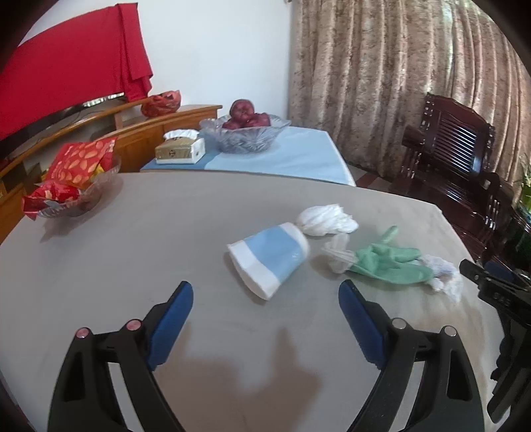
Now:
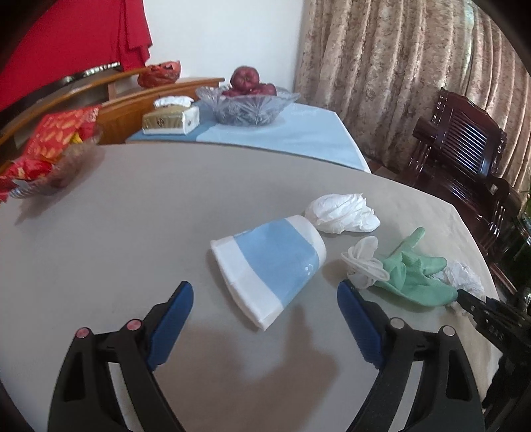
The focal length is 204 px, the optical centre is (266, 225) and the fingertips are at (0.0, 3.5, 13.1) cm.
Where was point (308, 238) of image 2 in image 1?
[295, 237]
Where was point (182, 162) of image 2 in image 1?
[195, 187]
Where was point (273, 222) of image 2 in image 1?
[270, 228]
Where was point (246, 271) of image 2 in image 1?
[253, 261]
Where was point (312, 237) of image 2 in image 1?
[298, 237]
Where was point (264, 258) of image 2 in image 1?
[264, 251]
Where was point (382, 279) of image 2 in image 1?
[353, 263]
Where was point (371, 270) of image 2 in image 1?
[344, 256]
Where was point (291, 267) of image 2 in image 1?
[284, 256]
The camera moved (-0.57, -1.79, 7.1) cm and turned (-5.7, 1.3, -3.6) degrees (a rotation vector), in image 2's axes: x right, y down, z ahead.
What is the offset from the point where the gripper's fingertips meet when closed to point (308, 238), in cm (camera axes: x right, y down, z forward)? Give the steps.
Same point in image 1: (295, 237)
Lens distortion: small
Without the rotation = (295, 237) rotated by (5.7, -1.3, 3.6) degrees = (290, 218)
Shift in y = 218 - 238 = -20 px
Pixels from centre = 218 - 225 = -7 px
Depth = (focal length * move down - pixels from centre * move ahead) / shift = (204 * (-1.79) - (-7) * 7.1) / (-20) = (-365.16 - (-49.7)) / (-20) = -315.46 / (-20) = 15.8 cm
Right of the camera = (x - centre x) * depth / focal length = (308 - 266) * 15.8 / 204 = 3.3 cm
Down from the camera = (y - centre y) * depth / focal length = (238 - 225) * 15.8 / 204 = 1.0 cm
Offset = (right, down, depth) - fingertips = (3.3, 1.0, 15.8) - (0.0, 3.5, 13.1) = (3.3, -2.5, 2.7) cm
If I closed now, would that point be between the fingertips? no
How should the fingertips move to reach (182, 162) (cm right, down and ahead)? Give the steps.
Same point in image 1: (195, 187)
Lens distortion: small
Without the rotation = (195, 187) rotated by (5.7, -1.3, 3.6) degrees = (191, 160)
Shift in x = 191 - 182 = 9 px, too small to triangulate
Depth by eye ≈ 30.8 cm
Right of the camera ≈ -14.1 cm
Down from the camera ≈ -10.7 cm
Offset = (right, down, depth) - fingertips = (-14.1, -10.7, 30.8) - (0.0, 3.5, 13.1) = (-14.1, -14.2, 17.7) cm
If I closed now, would that point be between the fingertips? no
